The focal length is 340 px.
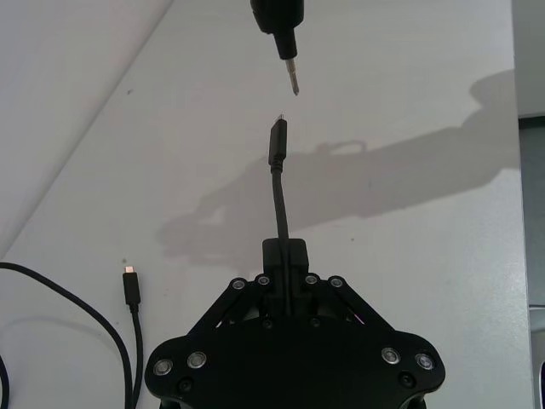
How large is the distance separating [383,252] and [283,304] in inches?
5.68

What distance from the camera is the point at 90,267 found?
29.7 centimetres

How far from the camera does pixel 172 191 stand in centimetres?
33.4

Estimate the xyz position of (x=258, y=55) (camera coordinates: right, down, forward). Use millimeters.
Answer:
(-18, -202, 449)

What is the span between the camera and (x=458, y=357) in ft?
0.691

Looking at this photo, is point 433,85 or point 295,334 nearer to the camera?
point 295,334

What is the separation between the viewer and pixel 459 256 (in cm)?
25.0

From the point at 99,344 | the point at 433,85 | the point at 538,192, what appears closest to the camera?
the point at 99,344

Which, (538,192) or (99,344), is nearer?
(99,344)

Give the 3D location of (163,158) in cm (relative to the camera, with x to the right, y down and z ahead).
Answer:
(-11.7, -5.1, 36.3)

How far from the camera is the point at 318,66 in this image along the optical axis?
15.95 inches

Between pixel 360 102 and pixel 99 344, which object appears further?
pixel 360 102

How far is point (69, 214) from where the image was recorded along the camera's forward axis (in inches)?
13.33

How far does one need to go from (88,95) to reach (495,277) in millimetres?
482

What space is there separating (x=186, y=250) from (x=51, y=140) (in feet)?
0.769

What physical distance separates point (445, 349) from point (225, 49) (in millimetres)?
446

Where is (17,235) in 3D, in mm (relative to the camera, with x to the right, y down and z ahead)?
(-256, 30, 334)

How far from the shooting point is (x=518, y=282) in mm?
233

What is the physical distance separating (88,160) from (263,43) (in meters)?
0.275

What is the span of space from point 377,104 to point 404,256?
0.175 m

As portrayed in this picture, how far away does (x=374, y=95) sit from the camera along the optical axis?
0.361 meters

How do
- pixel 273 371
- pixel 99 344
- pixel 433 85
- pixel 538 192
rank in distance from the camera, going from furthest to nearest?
pixel 538 192, pixel 433 85, pixel 99 344, pixel 273 371

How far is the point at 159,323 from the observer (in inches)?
10.12
